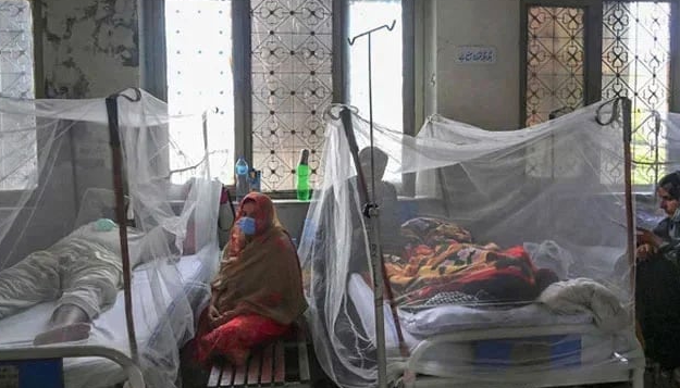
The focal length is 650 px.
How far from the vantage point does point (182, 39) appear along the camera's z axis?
405 cm

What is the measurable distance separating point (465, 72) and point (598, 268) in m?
1.96

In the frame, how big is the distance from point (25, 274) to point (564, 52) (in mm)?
3478

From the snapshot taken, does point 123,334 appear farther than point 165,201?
No

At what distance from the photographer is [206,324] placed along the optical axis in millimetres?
2875

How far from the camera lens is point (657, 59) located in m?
4.46

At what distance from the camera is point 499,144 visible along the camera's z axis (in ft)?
8.22

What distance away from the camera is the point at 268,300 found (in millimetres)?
2823

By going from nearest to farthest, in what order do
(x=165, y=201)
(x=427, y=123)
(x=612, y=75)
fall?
(x=165, y=201) → (x=427, y=123) → (x=612, y=75)

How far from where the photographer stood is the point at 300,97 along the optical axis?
4.16 m

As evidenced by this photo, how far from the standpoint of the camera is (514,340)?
2.22 metres

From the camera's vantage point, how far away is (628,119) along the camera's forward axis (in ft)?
7.31

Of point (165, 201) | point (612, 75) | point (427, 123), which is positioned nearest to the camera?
point (165, 201)

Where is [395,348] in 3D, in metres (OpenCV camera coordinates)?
(0.19, 0.53, 2.21)

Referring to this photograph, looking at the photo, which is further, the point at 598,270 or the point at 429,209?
the point at 429,209

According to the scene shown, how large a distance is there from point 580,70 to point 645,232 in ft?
5.69

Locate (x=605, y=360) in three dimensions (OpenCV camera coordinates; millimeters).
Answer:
(931, 584, 2271)

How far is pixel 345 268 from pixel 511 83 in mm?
2089

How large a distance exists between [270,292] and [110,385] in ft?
2.91

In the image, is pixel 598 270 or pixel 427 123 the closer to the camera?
pixel 598 270

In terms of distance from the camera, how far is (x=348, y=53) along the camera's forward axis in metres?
4.16

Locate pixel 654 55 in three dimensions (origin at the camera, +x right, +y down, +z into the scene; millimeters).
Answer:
(2169, -953, 4459)

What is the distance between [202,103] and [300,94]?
619 mm
